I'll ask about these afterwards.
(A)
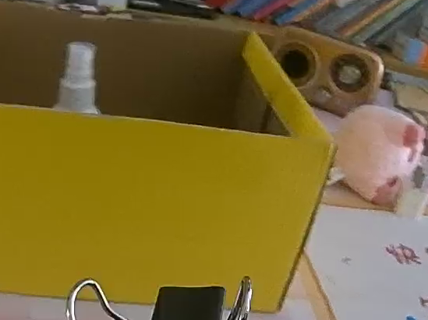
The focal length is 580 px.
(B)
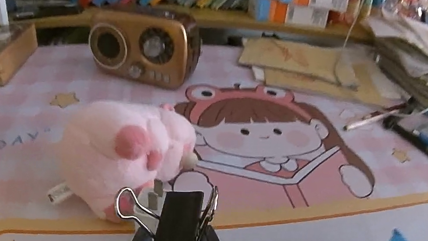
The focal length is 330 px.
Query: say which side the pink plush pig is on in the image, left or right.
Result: left
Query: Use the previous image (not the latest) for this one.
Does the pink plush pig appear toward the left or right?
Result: right
